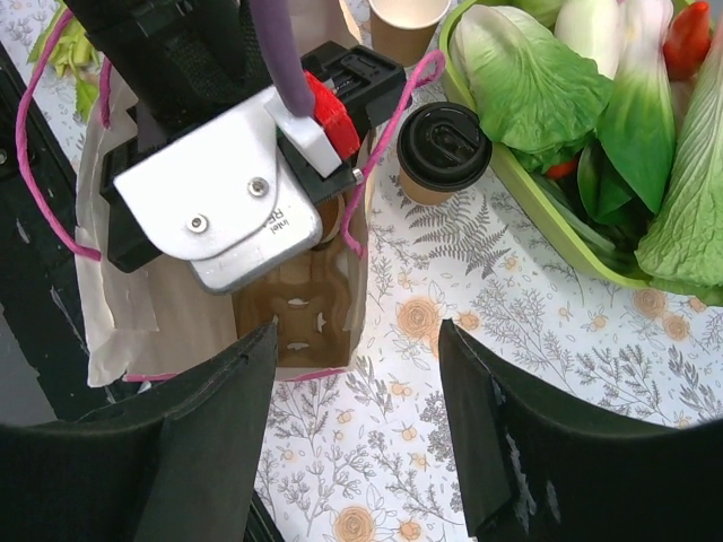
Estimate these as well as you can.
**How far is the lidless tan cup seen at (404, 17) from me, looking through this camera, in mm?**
about 450mm

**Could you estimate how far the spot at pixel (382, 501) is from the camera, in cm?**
about 44.5cm

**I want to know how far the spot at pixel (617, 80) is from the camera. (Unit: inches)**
about 16.7in

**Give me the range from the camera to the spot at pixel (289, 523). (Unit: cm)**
about 43.7cm

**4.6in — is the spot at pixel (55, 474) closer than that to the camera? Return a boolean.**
true

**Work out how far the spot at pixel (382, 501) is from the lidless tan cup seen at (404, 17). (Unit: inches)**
about 19.4in

